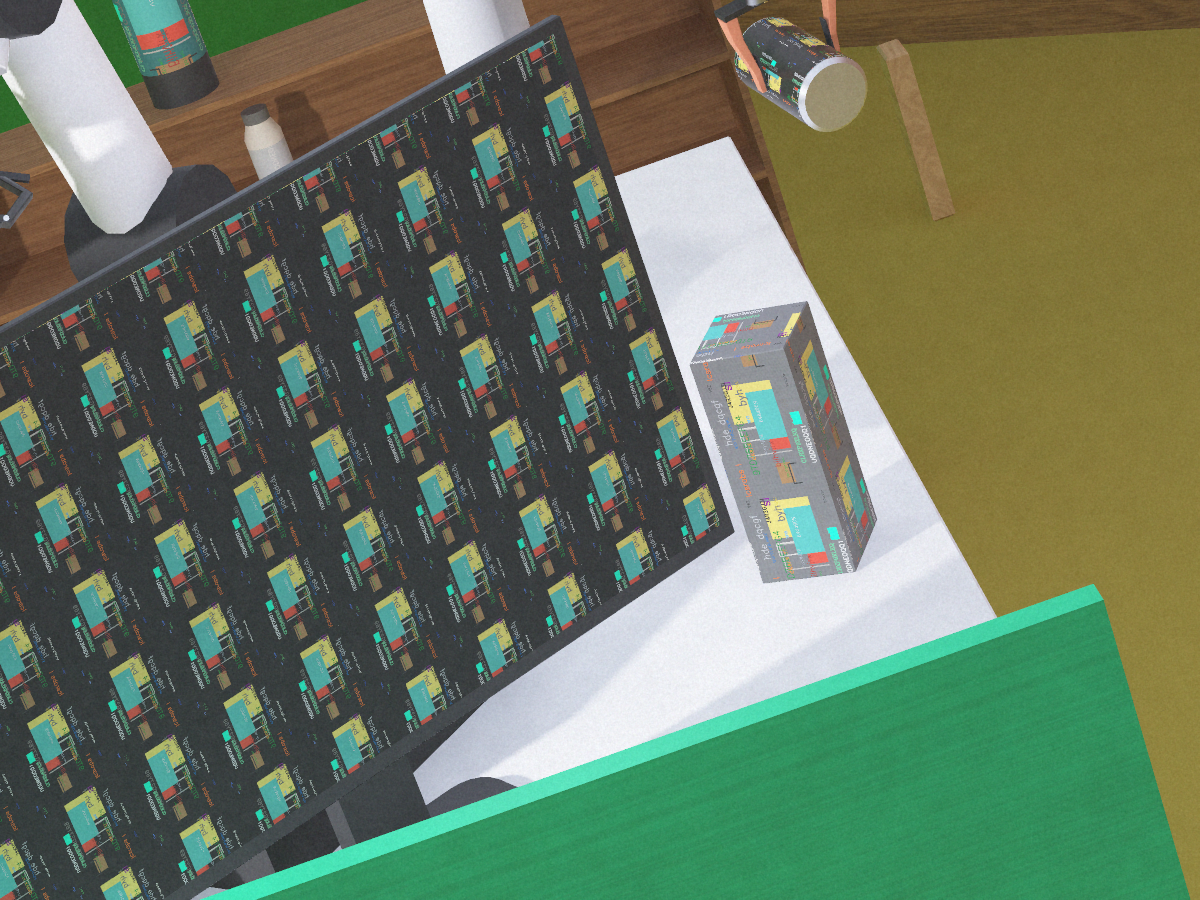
Let me know the depth of the can @ x=804, y=74. (in meters) Just the number.

2.91

Hey, how wide's the box @ x=784, y=442 in meters? Just the number.

0.10

What width must the gripper clear to close on the can @ x=804, y=74 in meters? Just the number.

0.06

What's the end-to-end length of the box @ x=784, y=442 in meters? Just the number.

0.20

From this vantage point, how far off is the box @ x=784, y=442 in meters? Just the number.

2.43

